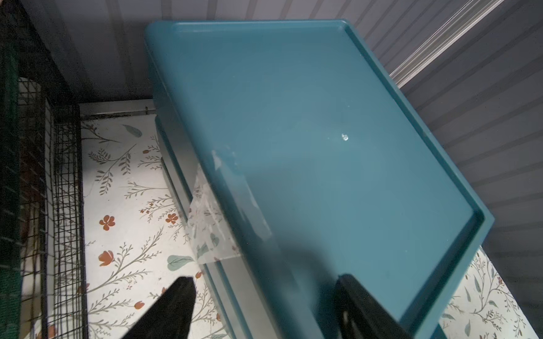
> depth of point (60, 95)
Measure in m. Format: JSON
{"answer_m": 0.26}
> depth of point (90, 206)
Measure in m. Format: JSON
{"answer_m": 0.25}
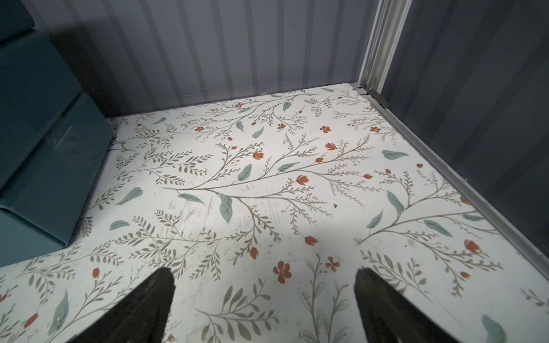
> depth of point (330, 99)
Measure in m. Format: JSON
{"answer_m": 0.37}
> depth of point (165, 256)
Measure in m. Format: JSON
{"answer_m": 0.19}
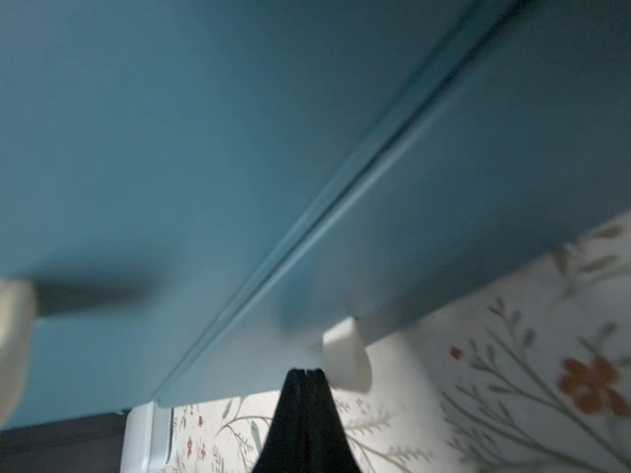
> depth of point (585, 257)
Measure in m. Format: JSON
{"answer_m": 0.07}
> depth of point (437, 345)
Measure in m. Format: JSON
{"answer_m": 0.10}
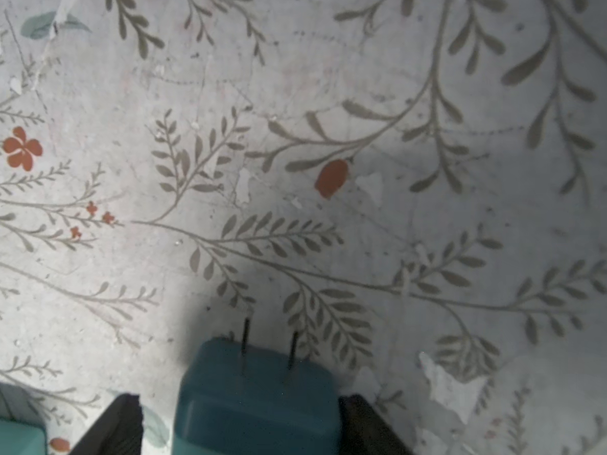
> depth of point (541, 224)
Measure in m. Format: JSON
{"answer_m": 0.10}
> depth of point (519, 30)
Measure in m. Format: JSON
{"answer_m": 0.10}
